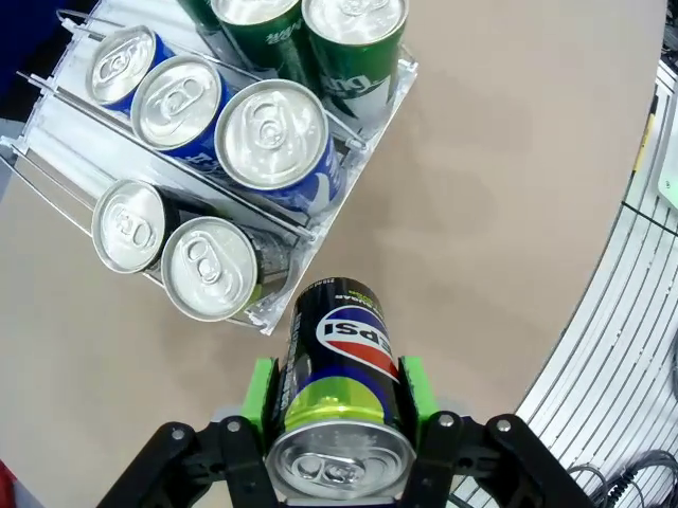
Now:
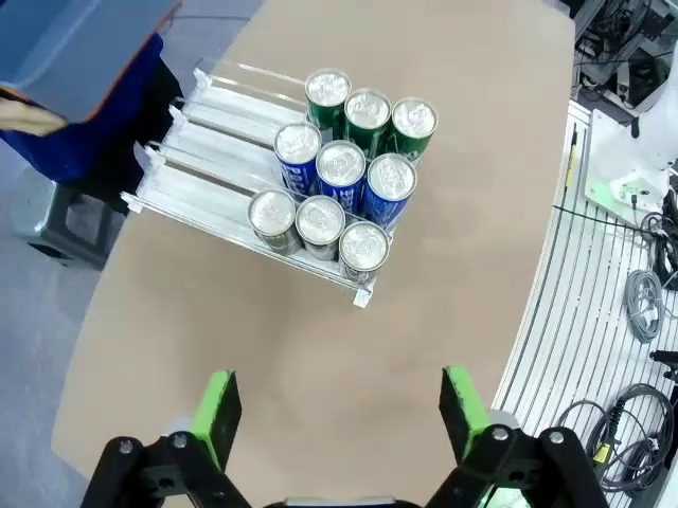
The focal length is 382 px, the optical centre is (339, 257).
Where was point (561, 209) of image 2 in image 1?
[623, 202]
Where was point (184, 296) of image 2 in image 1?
[54, 275]
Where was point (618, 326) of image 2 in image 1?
[656, 377]
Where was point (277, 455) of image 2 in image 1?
hidden
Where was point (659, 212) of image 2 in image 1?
out of view
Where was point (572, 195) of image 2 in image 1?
[640, 185]
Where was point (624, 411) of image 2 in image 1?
[630, 483]
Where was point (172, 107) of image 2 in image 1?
[62, 18]
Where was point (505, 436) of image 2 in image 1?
on the gripper
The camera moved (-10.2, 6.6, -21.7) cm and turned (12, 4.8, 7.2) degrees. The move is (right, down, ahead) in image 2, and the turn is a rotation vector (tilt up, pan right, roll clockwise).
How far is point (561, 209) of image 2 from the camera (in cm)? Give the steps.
Match in image 1: (623, 202)
Lens distortion: too large to triangulate
Estimated depth ≈ 64.9 cm
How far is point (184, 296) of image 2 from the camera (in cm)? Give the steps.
Match in image 1: (54, 275)
Lens distortion: too large to triangulate
Estimated depth ≈ 50.0 cm
